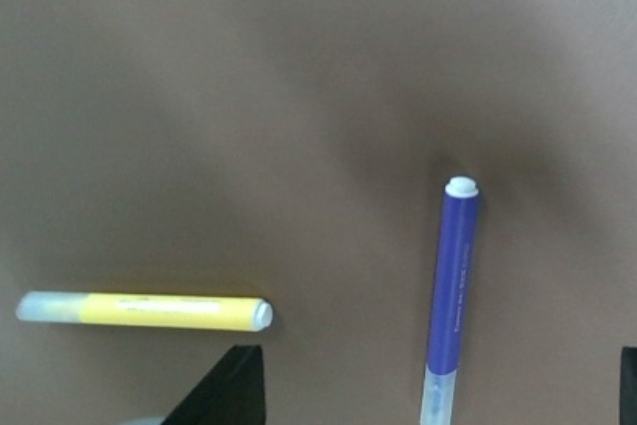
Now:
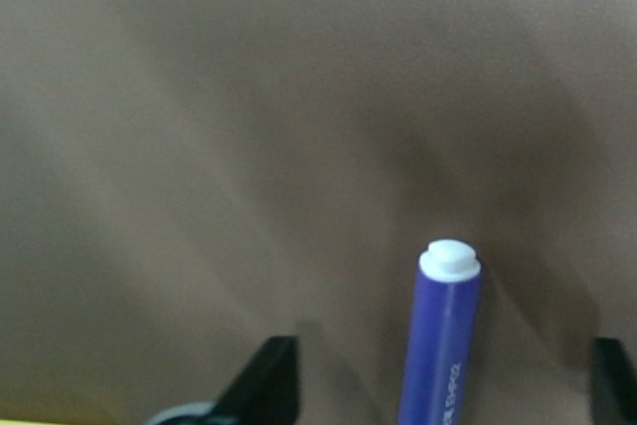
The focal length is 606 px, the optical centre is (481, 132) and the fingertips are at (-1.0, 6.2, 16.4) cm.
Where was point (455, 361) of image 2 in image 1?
[467, 242]
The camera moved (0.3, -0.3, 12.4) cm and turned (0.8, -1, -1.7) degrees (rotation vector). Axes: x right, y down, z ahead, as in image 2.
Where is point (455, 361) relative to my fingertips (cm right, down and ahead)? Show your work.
In image 1: (467, 242)
Lens distortion: small
With the camera's turn undone = (467, 242) rotated by (-0.8, 1, 1.7) degrees = (474, 250)
Parallax in y = 250 - 361 = -111 px
Pixels from centre = 250 - 132 = 118 px
Depth = (focal length × move down - pixels from centre × move ahead) / parallax = (606 × (-0.3) - 118 × 12.4) / (-111) = (-181.8 - 1463.2) / (-111) = -1645 / (-111) = 14.8 cm
Right of the camera = (x - centre x) × depth / focal length = (455 - 481) × 14.8 / 606 = -0.6 cm
Down from the camera = (y - centre y) × depth / focal length = (361 - 132) × 14.8 / 606 = 5.6 cm
Offset = (right, down, depth) - fingertips = (-0.6, 5.6, 14.8) - (-1.0, 6.2, 16.4) = (0.4, -0.6, -1.6) cm
If I closed now, would that point be between the fingertips? yes
